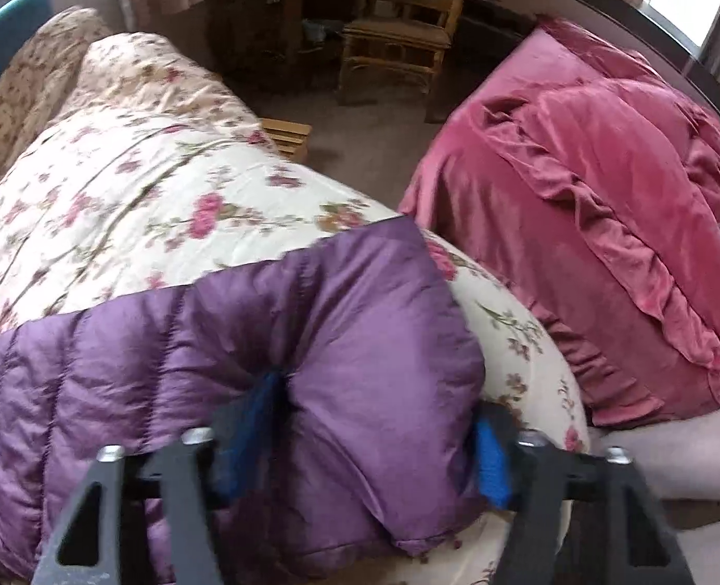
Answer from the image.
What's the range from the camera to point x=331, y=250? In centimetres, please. 13 cm
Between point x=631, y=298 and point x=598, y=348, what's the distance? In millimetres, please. 76 mm
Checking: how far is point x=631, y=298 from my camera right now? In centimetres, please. 28 cm
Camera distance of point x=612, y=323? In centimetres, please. 29 cm
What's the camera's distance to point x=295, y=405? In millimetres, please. 112 mm
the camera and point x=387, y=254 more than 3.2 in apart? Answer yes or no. Yes
